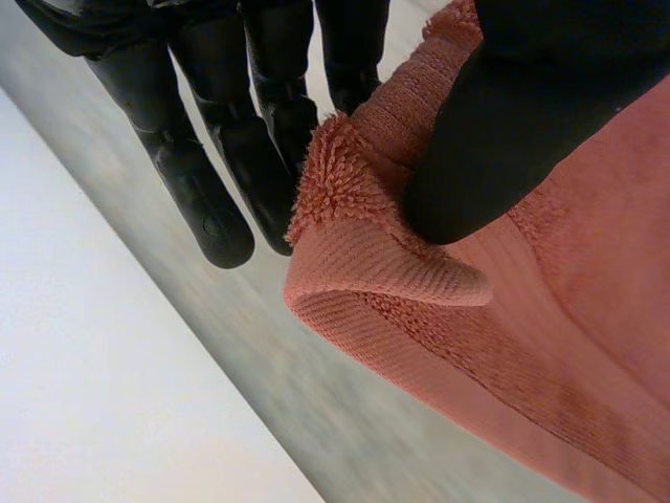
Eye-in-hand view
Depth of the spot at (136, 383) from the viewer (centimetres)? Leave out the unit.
53.9
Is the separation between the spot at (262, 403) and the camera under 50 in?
yep
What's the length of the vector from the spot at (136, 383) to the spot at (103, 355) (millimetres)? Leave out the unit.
61
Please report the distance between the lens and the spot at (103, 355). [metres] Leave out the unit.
0.549
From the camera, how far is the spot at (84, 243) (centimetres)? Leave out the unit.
62.7
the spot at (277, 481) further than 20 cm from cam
yep
